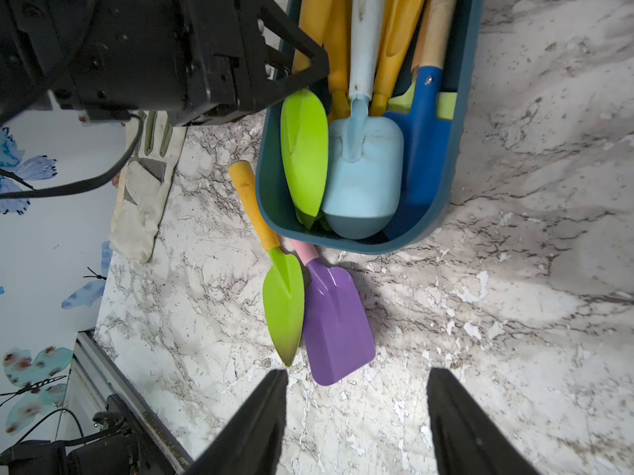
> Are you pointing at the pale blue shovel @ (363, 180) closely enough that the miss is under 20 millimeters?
no
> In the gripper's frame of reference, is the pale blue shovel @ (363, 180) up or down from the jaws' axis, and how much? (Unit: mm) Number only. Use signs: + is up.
33
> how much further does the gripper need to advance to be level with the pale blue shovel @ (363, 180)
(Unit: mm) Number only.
136
